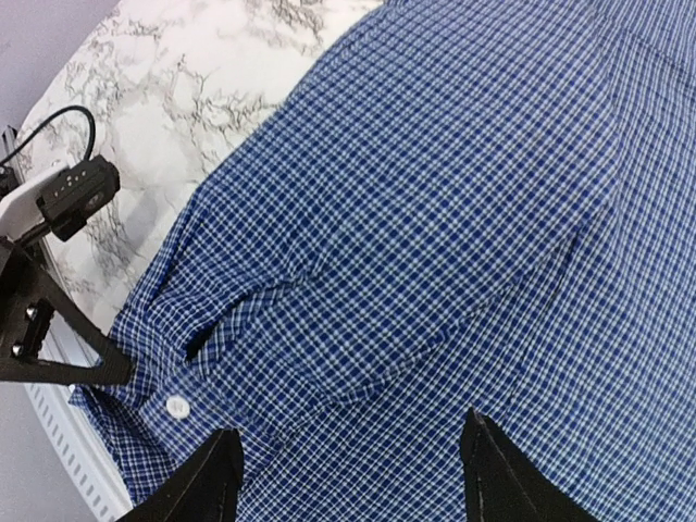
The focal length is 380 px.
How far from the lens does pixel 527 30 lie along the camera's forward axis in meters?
0.184

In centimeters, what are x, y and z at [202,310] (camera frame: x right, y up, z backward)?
(-7.7, -3.0, -20.1)

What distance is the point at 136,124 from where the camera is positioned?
11.29 inches

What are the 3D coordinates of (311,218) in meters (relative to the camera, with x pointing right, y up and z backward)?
(-0.015, 0.022, -0.204)

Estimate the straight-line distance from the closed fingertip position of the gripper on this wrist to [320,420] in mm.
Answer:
95

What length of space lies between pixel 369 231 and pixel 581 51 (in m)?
0.175

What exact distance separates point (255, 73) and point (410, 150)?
146mm

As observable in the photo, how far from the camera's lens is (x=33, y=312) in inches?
5.88

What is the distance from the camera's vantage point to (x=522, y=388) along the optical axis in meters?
0.164

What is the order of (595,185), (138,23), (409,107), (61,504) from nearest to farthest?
(595,185), (409,107), (61,504), (138,23)

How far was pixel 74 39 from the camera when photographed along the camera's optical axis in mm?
386

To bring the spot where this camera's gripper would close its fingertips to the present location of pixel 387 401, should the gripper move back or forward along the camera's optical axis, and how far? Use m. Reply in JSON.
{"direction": "forward", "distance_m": 0.083}

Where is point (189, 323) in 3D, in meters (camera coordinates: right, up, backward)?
(-0.084, -0.037, -0.199)

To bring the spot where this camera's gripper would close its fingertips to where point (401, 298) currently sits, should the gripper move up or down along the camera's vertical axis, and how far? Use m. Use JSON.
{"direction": "up", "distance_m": 0.032}

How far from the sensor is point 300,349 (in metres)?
0.185

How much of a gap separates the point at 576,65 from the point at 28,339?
1.111ft

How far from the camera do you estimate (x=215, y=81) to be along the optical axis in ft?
0.882

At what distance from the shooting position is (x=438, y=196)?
18.8 centimetres

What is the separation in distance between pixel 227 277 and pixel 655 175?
26.3 centimetres

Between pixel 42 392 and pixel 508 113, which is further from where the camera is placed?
pixel 42 392

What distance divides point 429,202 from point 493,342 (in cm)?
7.8

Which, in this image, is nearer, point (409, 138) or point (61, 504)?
point (409, 138)

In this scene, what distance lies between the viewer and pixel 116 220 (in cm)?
26.8

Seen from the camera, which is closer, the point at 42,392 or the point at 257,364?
the point at 257,364

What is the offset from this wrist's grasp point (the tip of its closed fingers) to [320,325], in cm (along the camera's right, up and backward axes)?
(-1.1, 1.8, -9.3)

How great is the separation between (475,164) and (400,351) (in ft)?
0.339

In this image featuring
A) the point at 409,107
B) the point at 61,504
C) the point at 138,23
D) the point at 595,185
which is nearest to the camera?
the point at 595,185
